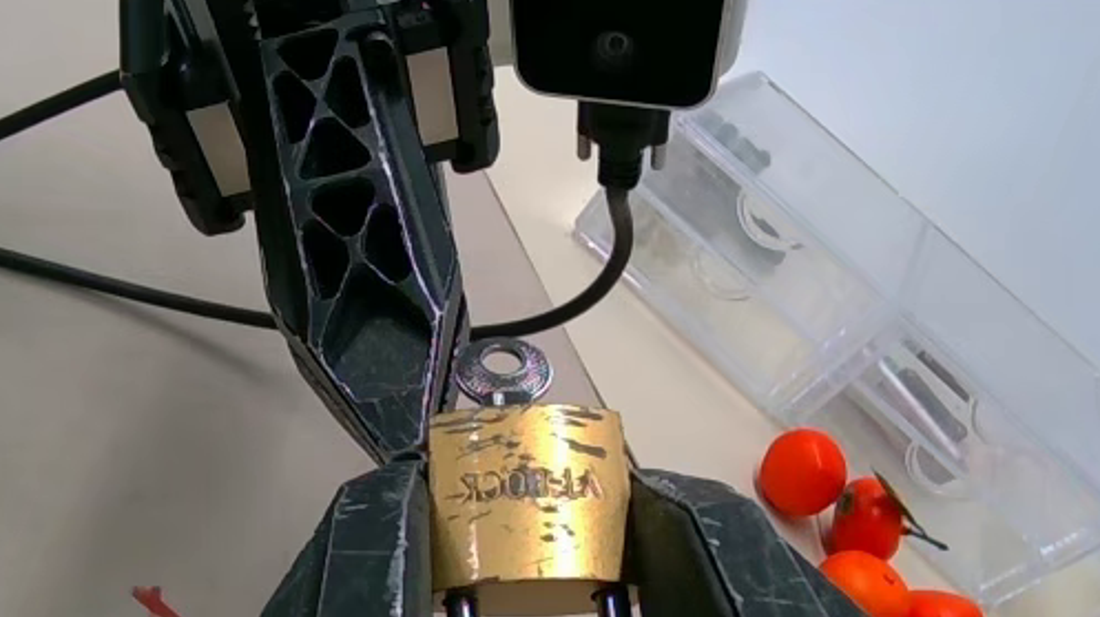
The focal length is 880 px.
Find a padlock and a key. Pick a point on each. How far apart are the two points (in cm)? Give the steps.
Padlock: pixel (530, 503), depth ≈ 9.9 cm
Key: pixel (501, 372), depth ≈ 11.6 cm
Gap in the image plane ≈ 1.6 cm
Depth gap = 11.6 - 9.9 = 1.7 cm
Straight-line distance = √(gap in the image plane² + depth gap²) = √(1.6² + 1.7²) = 2.3 cm
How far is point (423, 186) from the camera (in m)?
0.137
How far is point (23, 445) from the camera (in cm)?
23.9
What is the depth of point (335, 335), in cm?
12.8
